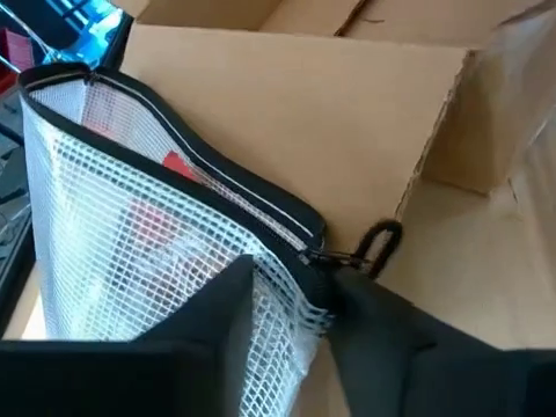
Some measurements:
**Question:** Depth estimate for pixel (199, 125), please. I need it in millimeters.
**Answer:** Roughly 187 millimeters

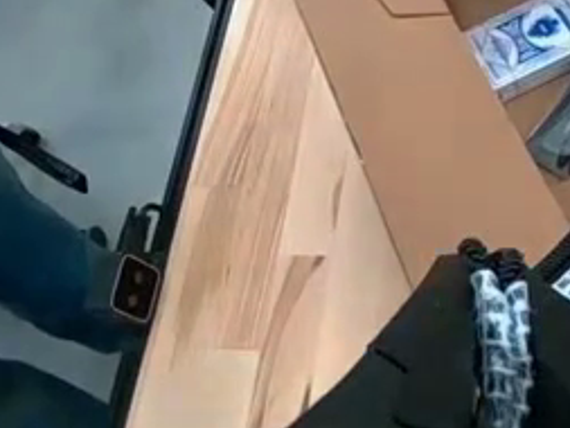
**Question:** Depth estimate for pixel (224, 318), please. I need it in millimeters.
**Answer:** Roughly 572 millimeters

